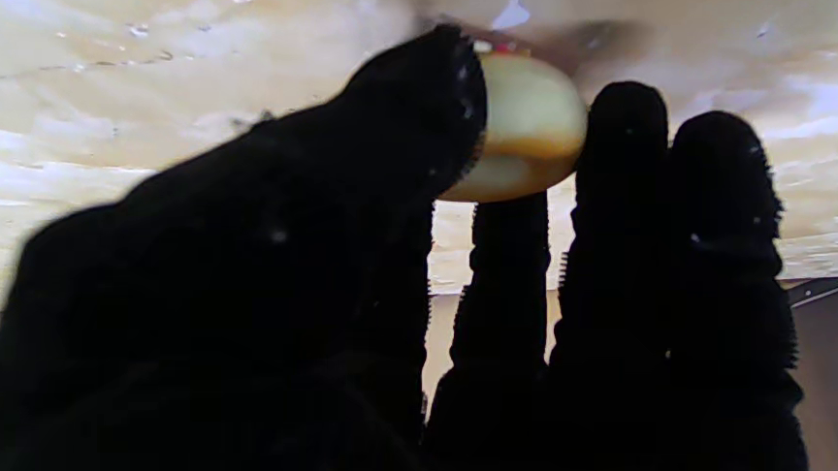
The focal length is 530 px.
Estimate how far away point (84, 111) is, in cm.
12.8
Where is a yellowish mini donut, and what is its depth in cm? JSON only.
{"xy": [535, 107], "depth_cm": 10.4}
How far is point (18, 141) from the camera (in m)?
0.142
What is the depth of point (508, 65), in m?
0.101
